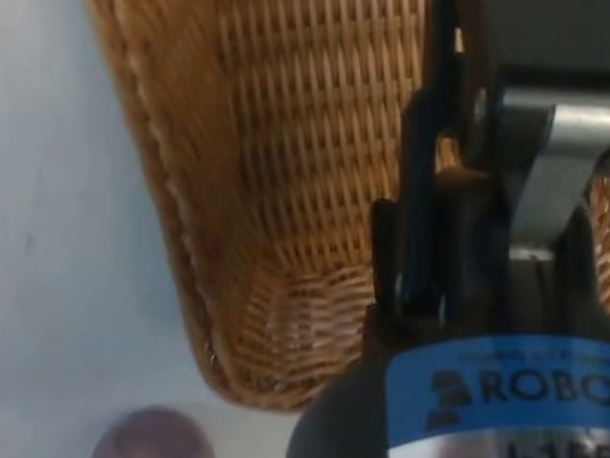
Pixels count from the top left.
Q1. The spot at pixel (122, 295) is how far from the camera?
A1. 0.418 metres.

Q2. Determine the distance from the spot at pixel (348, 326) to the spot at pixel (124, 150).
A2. 0.118 metres.

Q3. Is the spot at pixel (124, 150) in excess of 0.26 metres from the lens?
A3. Yes.

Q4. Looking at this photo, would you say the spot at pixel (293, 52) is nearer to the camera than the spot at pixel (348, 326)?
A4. Yes.

